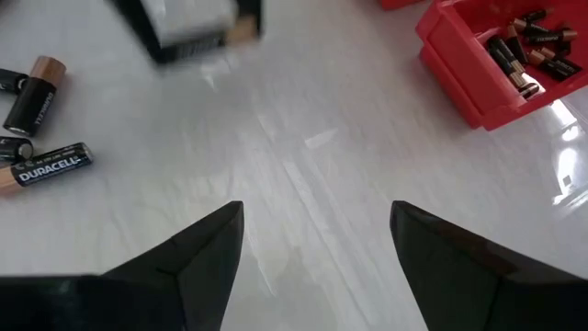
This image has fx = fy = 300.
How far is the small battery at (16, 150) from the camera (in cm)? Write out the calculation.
True size ≈ 1.3 cm
Endpoints: (16, 138), (16, 162)
Size in the image = 162 - 138 = 24 px
Distance from the camera = focal length * true size / size in the image = 300 * 1.3 / 24 = 16.2 cm
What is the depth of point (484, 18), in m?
0.256
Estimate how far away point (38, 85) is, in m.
0.171
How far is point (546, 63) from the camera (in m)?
0.273
